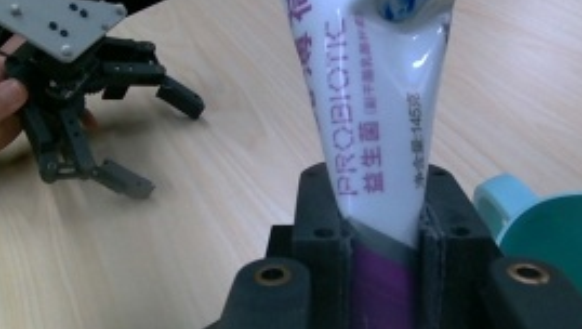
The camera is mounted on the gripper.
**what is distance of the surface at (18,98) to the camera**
roughly 32.9 cm

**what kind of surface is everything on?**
a light wood-look tabletop

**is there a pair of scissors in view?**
no, no scissors here

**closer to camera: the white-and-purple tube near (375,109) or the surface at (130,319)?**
the white-and-purple tube near (375,109)

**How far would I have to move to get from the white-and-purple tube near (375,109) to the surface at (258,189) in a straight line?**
roughly 27.9 cm

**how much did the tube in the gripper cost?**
can't tell from the photo

